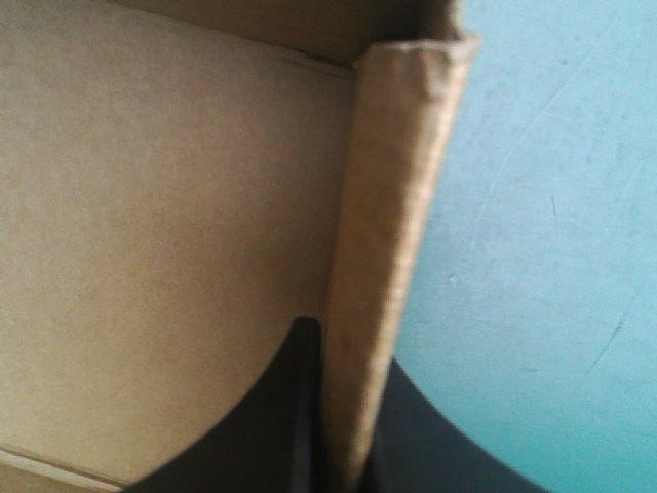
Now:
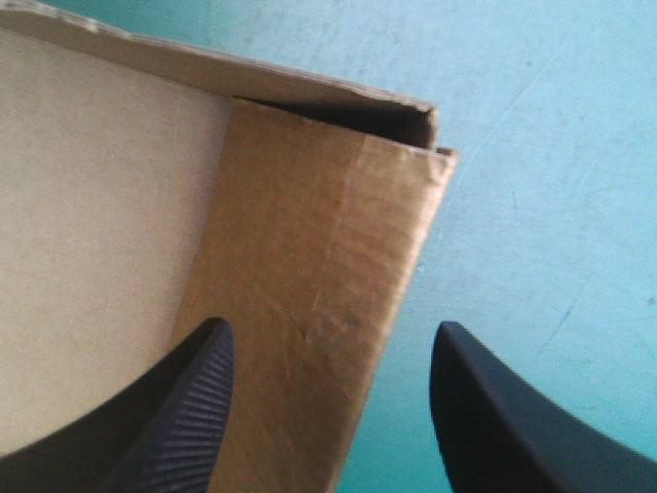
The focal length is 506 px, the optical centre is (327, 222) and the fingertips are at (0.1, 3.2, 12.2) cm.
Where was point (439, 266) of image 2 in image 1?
[473, 277]
